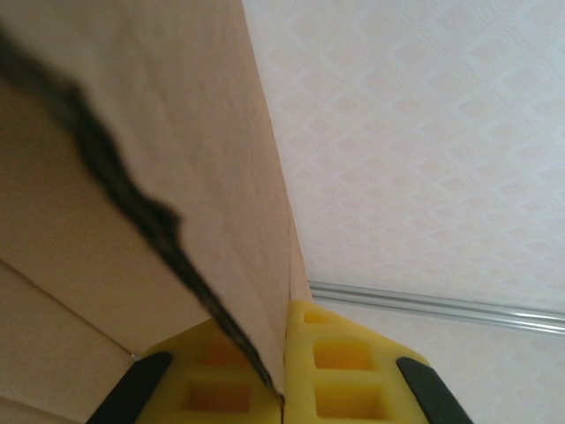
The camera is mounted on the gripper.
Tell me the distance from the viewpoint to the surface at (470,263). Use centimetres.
61.2
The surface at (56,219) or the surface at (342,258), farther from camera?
surface at (342,258)
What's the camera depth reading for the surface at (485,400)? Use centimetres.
63.3
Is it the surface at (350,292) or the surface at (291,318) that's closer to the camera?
surface at (291,318)
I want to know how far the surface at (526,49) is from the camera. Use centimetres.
31.7
